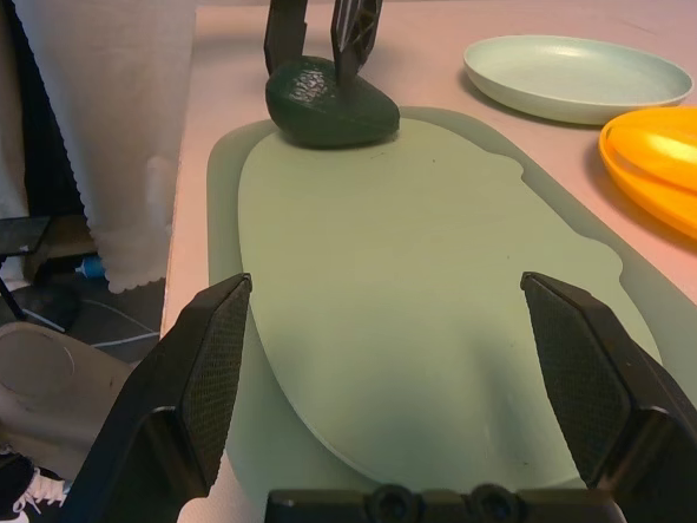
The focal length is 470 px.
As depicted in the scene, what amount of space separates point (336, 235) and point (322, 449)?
0.390 feet

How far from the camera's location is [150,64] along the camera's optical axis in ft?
3.019

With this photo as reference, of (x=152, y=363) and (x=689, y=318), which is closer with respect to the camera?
(x=152, y=363)

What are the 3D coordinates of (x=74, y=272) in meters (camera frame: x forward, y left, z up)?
(1.195, 0.710, -0.028)

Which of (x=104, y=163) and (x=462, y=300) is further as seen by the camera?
(x=104, y=163)

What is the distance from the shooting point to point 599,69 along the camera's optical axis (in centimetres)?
43.7

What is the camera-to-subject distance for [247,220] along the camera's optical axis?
25.6 centimetres

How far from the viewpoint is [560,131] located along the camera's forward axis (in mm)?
354

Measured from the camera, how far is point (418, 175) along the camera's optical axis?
0.296m

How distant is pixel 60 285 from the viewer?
113.5 centimetres

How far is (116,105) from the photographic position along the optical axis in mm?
956

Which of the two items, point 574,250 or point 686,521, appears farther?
point 574,250

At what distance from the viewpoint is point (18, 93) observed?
96.1 centimetres

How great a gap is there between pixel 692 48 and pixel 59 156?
1192mm

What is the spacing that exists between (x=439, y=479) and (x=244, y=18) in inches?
23.54

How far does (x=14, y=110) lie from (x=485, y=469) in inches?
45.74

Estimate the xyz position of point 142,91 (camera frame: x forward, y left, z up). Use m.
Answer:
(0.949, 0.425, 0.350)

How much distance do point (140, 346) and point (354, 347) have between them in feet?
3.245

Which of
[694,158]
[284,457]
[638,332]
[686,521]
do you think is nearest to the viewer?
[686,521]

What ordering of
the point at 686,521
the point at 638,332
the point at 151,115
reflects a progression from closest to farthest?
the point at 686,521 < the point at 638,332 < the point at 151,115

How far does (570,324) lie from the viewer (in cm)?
10.0

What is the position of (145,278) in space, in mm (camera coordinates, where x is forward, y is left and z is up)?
(1186, 520, -43)

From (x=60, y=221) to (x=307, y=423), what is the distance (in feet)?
3.970
